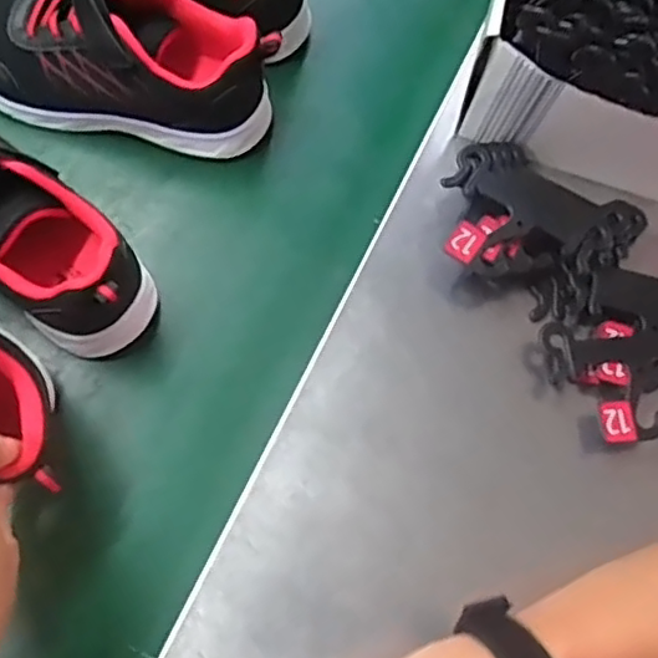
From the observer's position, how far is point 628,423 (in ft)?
1.353

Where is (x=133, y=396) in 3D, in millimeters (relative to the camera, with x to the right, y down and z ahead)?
(-120, 41, 434)

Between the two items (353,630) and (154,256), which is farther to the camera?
(154,256)

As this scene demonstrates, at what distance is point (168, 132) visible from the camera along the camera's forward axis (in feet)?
1.556

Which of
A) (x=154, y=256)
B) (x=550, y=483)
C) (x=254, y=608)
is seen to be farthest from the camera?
(x=154, y=256)

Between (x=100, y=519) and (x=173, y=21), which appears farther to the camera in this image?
(x=173, y=21)

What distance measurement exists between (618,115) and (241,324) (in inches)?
9.79

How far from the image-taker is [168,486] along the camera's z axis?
1.375 ft

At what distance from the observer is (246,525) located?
1.267 ft

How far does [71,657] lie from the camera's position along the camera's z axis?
0.377m

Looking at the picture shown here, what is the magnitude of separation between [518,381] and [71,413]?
270 mm

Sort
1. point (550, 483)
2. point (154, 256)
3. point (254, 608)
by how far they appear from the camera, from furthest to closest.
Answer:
point (154, 256)
point (550, 483)
point (254, 608)

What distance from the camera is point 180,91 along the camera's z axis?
17.71 inches

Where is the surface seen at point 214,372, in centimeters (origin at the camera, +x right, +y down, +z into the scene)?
(-7.2, 2.7, 44.5)

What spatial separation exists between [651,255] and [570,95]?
153 millimetres

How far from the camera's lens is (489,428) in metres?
0.423

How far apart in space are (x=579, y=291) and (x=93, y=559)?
1.063 feet

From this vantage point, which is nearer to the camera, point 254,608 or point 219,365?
point 254,608

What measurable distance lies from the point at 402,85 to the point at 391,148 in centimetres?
6.3

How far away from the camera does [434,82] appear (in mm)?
525

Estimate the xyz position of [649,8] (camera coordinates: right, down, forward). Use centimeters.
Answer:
(15.9, -15.9, 37.2)

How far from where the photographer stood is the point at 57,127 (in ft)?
1.594

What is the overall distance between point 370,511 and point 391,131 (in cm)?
26.9
